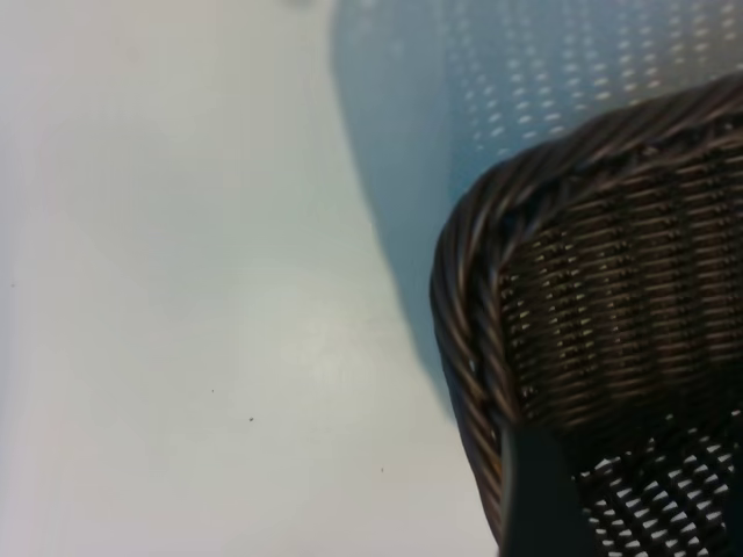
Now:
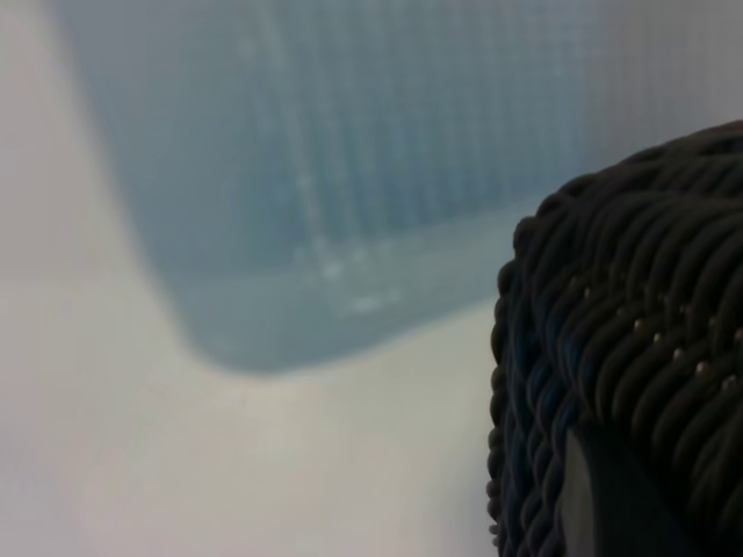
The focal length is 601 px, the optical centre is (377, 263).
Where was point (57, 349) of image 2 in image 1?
[261, 213]
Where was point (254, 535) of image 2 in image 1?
[335, 479]
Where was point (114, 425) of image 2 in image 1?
[272, 309]
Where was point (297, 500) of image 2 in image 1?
[388, 464]
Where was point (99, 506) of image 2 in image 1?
[221, 381]
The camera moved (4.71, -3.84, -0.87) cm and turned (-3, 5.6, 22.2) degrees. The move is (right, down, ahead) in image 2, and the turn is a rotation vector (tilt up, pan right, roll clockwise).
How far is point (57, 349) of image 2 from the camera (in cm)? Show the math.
Match in image 1: (261, 213)
Lens distortion: small
Corrected for the turn = (261, 213) rotated by (3, -5.6, -22.2) degrees = (183, 241)
Parallax in x = 183 - 57 = 126 px
Pixels from centre = 183 - 377 = -194 px
Depth = (focal length * move right - pixels from centre * move ahead) / parallax = (601 * 4.71 - (-194) * (-0.87)) / 126 = (2830.71 - 168.78) / 126 = 2661.93 / 126 = 21.1 cm
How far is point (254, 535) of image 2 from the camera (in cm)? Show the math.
Match in image 1: (335, 479)
Lens distortion: small
Corrected for the turn = (335, 479) rotated by (3, -5.6, -22.2) degrees = (356, 457)
Parallax in x = 356 - 254 = 102 px
Pixels from centre = 356 - 377 = -21 px
Depth = (focal length * move right - pixels from centre * move ahead) / parallax = (601 * 4.71 - (-21) * (-0.87)) / 102 = (2830.71 - 18.27) / 102 = 2812.44 / 102 = 27.6 cm
